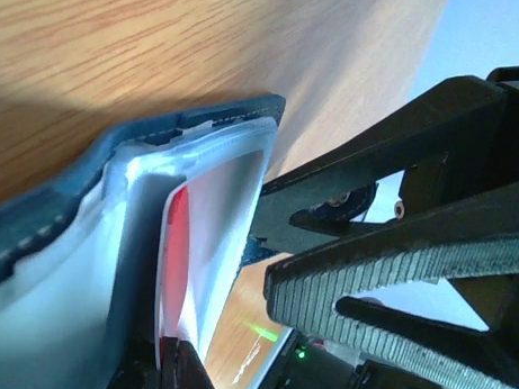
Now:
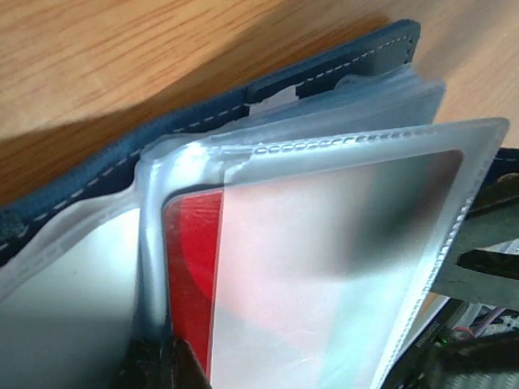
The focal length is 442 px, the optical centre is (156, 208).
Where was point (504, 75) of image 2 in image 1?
[342, 118]
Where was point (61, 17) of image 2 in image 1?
[53, 36]
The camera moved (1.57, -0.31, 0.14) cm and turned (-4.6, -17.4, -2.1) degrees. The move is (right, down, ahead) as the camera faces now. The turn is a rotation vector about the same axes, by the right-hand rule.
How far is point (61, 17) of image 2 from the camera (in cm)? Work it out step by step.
Same point in image 1: (53, 36)
Lens distortion: small
Without the rotation = (53, 36) rotated by (4.6, 17.4, 2.1) degrees = (195, -3)
Parallax in x = 195 - 61 = 134 px
Pixels from centre = 195 - 156 = 39 px
Depth = (focal length × move right - pixels from centre × move ahead) / parallax = (442 × 1.57 - 39 × 0.14) / 134 = (693.94 - 5.46) / 134 = 688.48 / 134 = 5.1 cm
